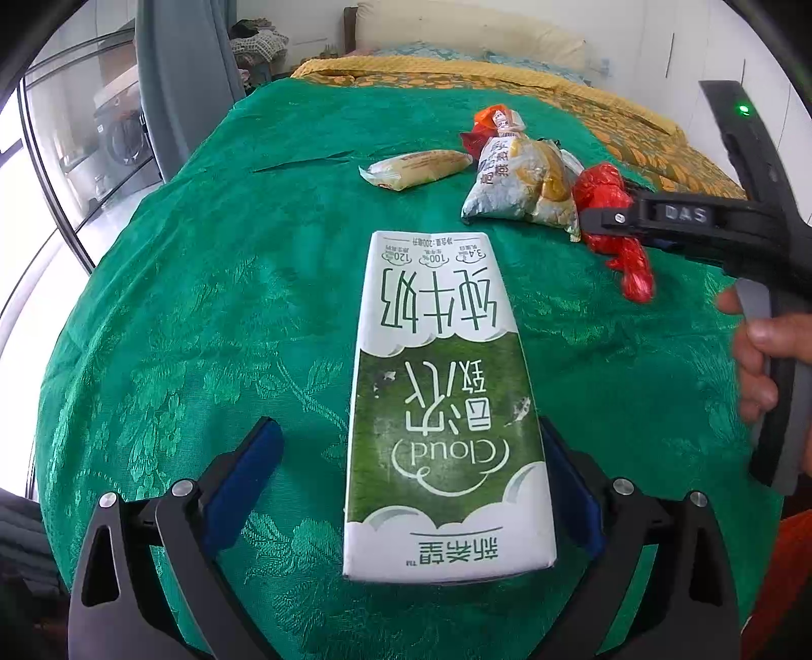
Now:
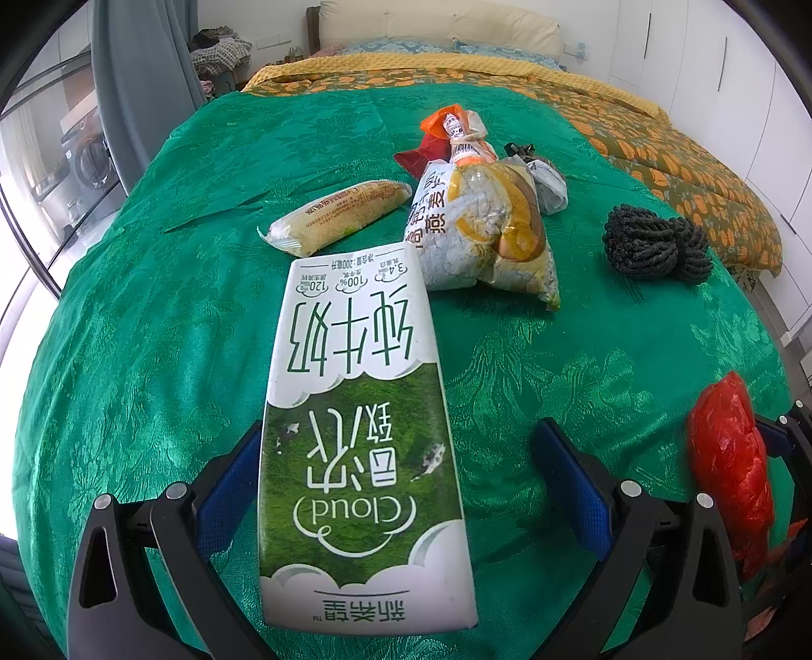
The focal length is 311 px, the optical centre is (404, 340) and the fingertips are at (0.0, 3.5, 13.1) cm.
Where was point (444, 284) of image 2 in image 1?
[504, 212]
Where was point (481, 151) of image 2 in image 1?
[523, 138]
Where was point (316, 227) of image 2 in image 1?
[408, 170]
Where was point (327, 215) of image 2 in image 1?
[416, 164]
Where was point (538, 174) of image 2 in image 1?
[564, 159]
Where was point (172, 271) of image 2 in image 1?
[270, 195]
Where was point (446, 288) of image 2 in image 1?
[504, 216]
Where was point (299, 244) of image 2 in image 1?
[399, 176]
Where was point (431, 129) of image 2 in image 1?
[482, 121]
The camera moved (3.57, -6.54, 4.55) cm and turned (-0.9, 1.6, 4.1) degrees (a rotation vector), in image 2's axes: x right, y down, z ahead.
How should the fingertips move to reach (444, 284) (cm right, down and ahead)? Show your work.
Match in image 1: (504, 212)
Lens distortion: too large to triangulate
Depth ≈ 13.6 cm
Right of the camera = (x − centre x) × depth / focal length = (444 − 404) × 13.6 / 311 = 1.7 cm
Down from the camera = (y − centre y) × depth / focal length = (284 − 340) × 13.6 / 311 = -2.4 cm
From the fingertips = (right, down, depth) − fingertips = (1.7, -2.4, 13.6) − (0.0, 3.5, 13.1) = (1.7, -5.9, 0.5) cm
Between the fingers? no
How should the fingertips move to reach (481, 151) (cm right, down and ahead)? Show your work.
Match in image 1: (523, 138)
Lens distortion: too large to triangulate
Depth ≈ 18.1 cm
Right of the camera ≈ 5.3 cm
Down from the camera ≈ -13.0 cm
From the fingertips = (right, down, depth) − fingertips = (5.3, -13.0, 18.1) − (0.0, 3.5, 13.1) = (5.3, -16.5, 5.0) cm
Between the fingers? no
